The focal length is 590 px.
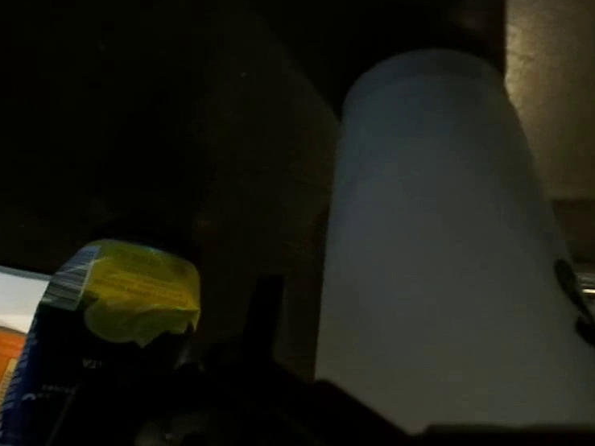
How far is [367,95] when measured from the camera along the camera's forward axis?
0.200m

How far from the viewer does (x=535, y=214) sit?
15.9cm

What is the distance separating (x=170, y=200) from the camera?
0.268 metres

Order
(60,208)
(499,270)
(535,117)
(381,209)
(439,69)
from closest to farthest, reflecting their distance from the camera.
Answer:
(499,270) < (381,209) < (439,69) < (535,117) < (60,208)

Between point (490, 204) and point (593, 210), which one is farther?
point (593, 210)

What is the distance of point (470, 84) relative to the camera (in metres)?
0.190

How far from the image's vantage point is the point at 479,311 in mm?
134

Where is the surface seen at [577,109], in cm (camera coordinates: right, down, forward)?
(10.5, -4.2, 21.5)

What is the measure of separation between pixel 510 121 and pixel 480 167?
0.034m

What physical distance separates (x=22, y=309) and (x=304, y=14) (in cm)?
23.7

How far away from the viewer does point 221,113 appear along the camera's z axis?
228mm

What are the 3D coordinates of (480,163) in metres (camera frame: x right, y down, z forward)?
(0.052, -0.017, 0.164)

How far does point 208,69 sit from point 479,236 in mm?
117

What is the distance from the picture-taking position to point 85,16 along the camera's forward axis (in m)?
0.201

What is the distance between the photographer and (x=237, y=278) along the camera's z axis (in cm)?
30.9

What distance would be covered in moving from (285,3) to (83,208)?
14.0 centimetres

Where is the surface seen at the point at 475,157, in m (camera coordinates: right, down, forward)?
(0.051, -0.019, 0.165)

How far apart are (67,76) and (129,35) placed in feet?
0.104

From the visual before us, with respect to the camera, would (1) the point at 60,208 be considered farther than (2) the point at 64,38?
Yes

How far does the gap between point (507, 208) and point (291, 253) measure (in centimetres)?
15.0

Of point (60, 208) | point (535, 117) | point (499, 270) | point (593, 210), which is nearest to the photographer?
point (499, 270)

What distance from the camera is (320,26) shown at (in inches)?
7.76

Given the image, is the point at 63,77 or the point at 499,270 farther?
the point at 63,77
